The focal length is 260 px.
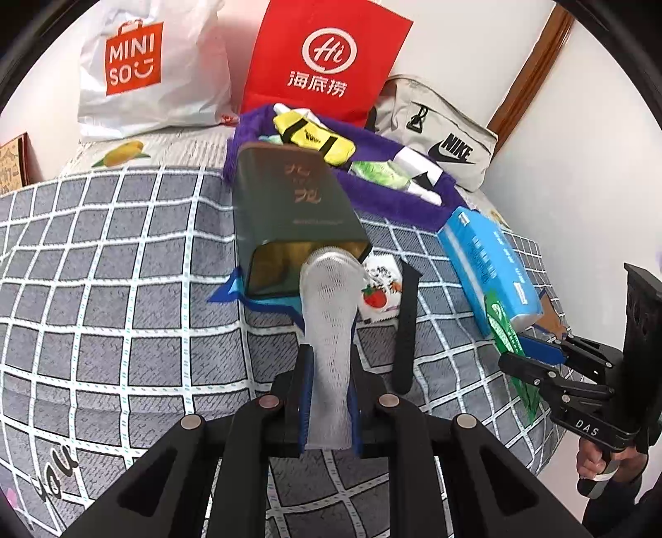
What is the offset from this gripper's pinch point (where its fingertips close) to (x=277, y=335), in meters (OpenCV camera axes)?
(-0.033, -0.003, 0.037)

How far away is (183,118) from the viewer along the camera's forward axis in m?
0.254

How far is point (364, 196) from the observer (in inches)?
10.40

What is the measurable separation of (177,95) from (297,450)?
0.381m

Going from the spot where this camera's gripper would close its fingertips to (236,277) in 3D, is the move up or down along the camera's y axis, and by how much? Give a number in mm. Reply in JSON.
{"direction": "up", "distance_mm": 42}

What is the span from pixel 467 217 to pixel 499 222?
334mm

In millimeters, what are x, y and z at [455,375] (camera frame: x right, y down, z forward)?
(114, 77, 193)

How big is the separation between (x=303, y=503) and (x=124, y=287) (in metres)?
0.183

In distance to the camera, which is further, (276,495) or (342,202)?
(342,202)

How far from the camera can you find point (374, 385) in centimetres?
8.5

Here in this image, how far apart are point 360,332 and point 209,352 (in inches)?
4.35

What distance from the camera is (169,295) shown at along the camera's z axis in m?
0.152

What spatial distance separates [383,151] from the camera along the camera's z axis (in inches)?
15.91

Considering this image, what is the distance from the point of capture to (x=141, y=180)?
0.178 metres

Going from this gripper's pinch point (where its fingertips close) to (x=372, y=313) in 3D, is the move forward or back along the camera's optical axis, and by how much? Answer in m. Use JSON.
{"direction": "forward", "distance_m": 0.072}

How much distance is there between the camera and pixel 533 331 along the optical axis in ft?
0.905

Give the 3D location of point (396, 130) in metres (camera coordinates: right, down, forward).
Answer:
(0.135, -0.299, 0.406)

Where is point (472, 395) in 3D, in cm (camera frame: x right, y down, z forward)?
(13.3, 9.8, 18.9)

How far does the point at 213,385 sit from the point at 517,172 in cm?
87.9

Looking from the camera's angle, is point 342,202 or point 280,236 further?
point 342,202

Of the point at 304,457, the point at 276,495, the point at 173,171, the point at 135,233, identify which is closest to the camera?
the point at 276,495

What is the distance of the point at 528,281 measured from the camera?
23.6 centimetres

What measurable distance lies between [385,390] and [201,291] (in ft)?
0.457

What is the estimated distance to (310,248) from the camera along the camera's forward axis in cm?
14.8

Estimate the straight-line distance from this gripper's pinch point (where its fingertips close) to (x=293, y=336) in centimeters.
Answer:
4.6

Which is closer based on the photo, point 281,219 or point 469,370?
point 281,219

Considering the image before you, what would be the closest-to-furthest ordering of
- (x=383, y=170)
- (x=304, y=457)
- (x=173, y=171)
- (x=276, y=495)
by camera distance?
1. (x=276, y=495)
2. (x=304, y=457)
3. (x=173, y=171)
4. (x=383, y=170)
